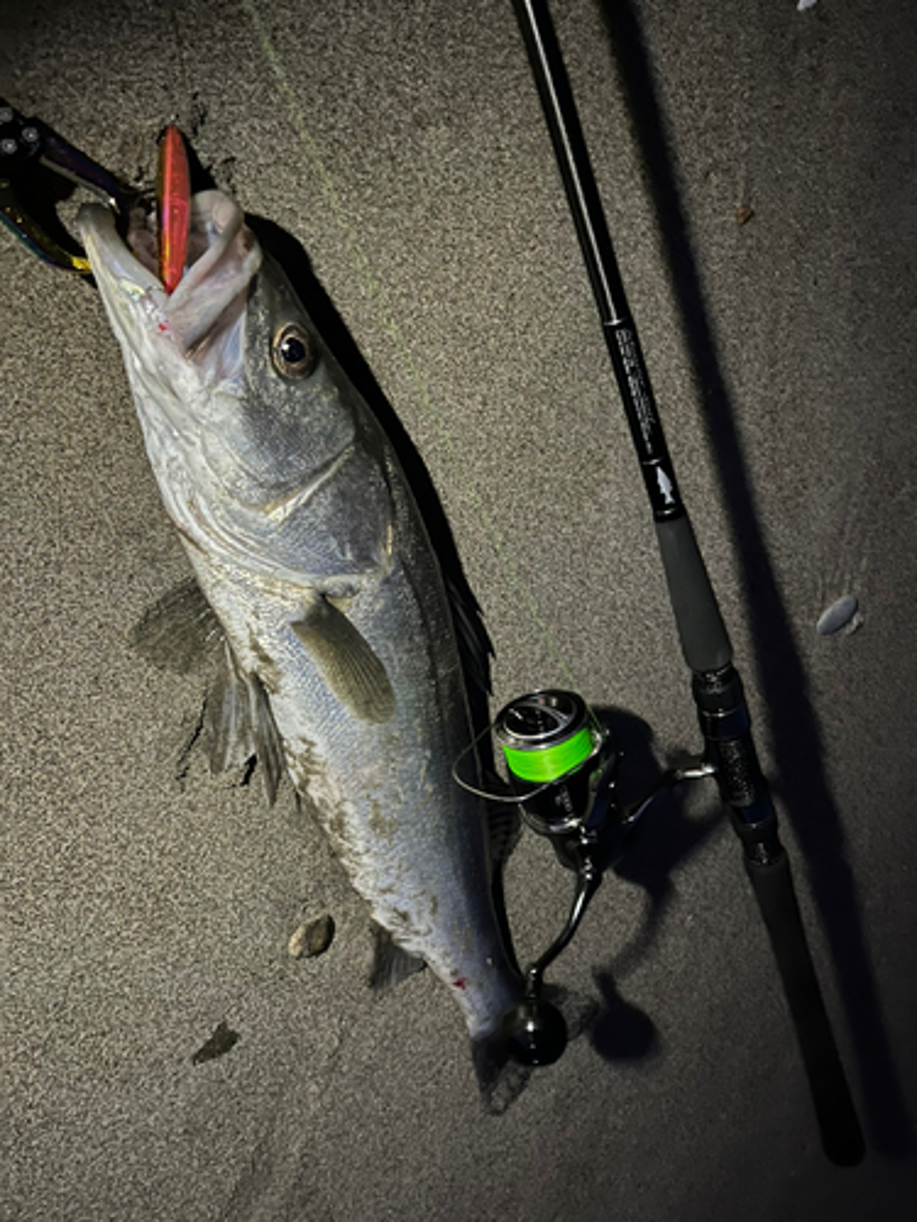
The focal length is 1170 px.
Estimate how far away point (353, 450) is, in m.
0.46
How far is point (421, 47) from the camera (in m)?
0.50
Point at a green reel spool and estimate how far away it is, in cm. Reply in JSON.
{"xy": [546, 736], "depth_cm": 49.0}
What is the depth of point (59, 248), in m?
0.44
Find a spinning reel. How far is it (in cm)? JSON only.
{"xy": [570, 822], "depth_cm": 50.9}
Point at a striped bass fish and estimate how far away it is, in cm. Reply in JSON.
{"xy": [314, 595], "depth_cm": 46.9}
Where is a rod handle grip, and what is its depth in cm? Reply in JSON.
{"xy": [693, 597], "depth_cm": 48.2}
